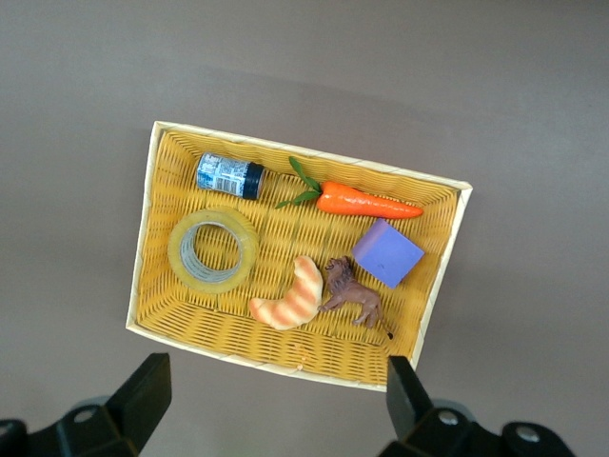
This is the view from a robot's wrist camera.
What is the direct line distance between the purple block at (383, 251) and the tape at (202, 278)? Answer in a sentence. The purple block at (383, 251) and the tape at (202, 278) sit about 240 mm from each other.
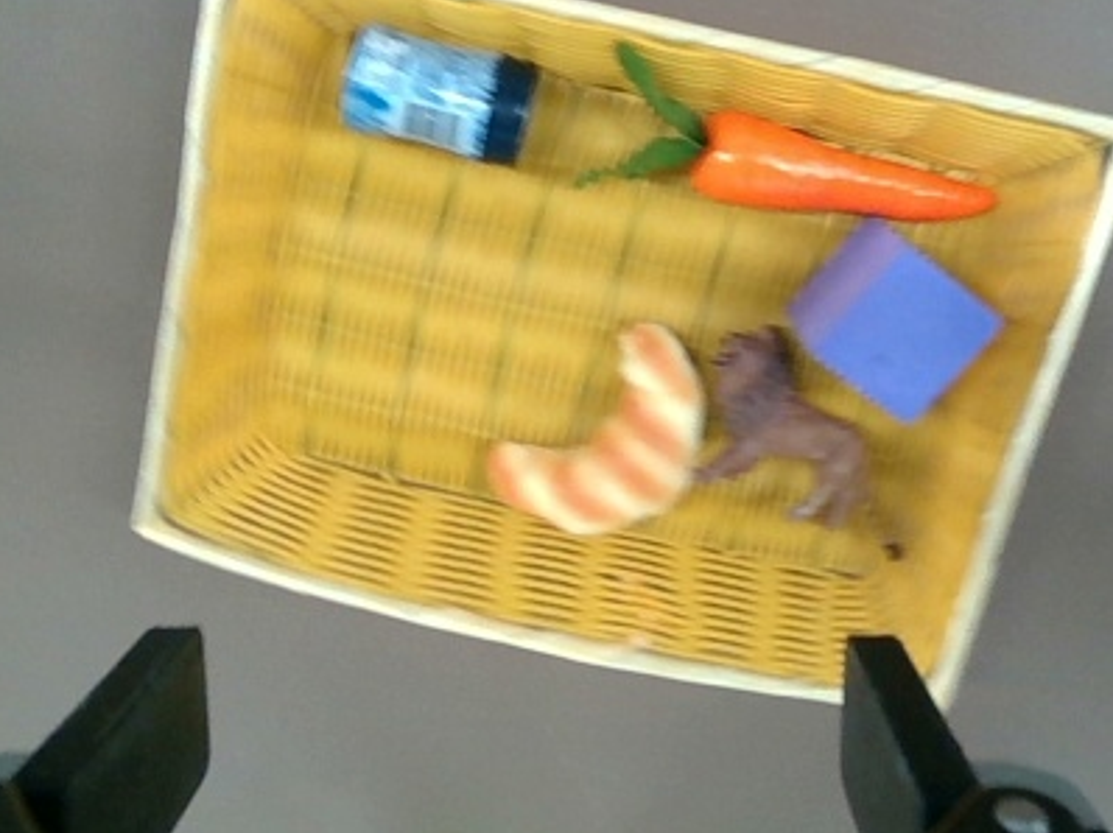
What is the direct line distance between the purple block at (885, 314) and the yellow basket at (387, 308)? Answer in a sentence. The purple block at (885, 314) and the yellow basket at (387, 308) sit about 238 mm from each other.
